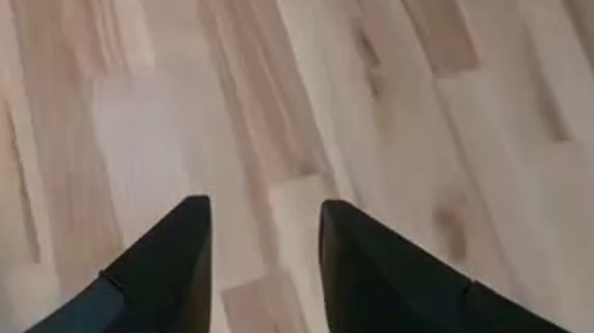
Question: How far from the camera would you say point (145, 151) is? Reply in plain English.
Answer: The range from the camera to point (145, 151) is 35.4 centimeters.

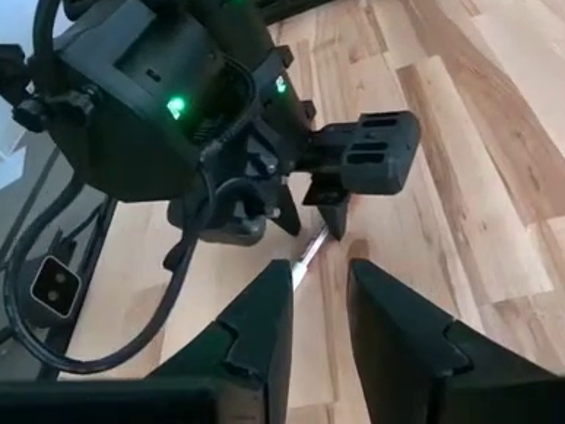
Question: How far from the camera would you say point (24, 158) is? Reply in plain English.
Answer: The range from the camera to point (24, 158) is 291.0 centimeters.

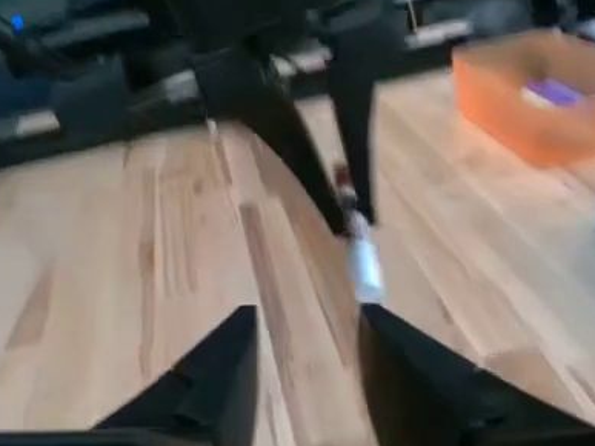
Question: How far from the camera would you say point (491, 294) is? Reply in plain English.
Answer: The range from the camera to point (491, 294) is 37.9 centimeters.

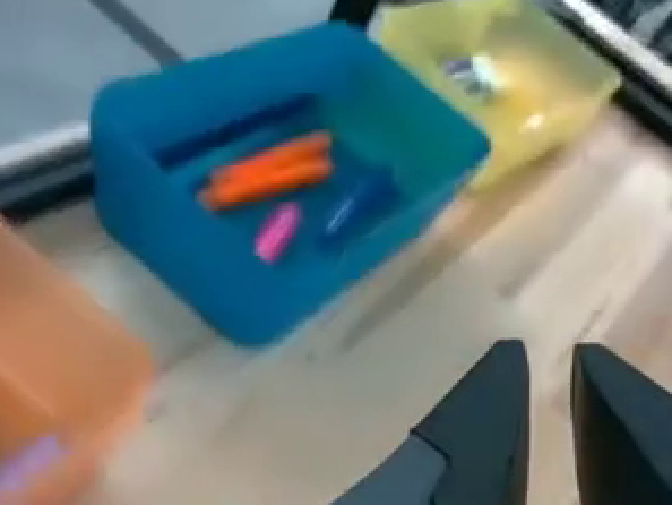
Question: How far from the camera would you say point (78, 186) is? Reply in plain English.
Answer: The range from the camera to point (78, 186) is 37.8 centimeters.

